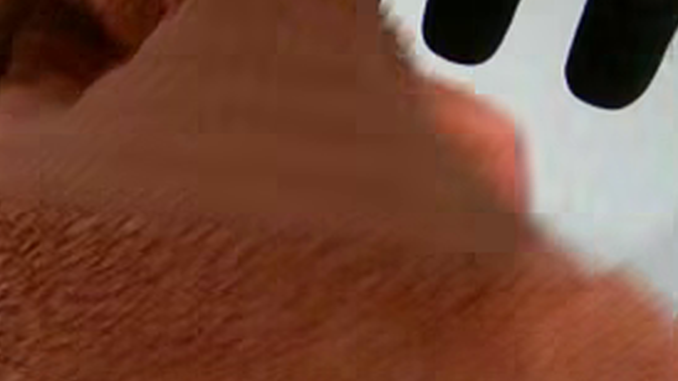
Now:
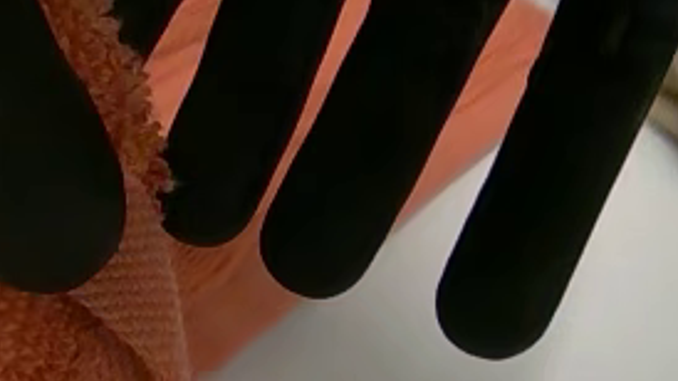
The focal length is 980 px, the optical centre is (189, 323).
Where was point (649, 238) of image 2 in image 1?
out of view
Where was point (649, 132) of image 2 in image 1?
out of view
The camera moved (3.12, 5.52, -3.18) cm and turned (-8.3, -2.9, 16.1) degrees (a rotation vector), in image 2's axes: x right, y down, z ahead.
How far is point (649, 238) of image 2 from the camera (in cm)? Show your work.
In image 1: out of view, so can't triangulate
Estimated depth ≈ 25.1 cm
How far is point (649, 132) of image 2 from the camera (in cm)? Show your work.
In image 1: out of view, so can't triangulate
Estimated depth ≈ 27.4 cm
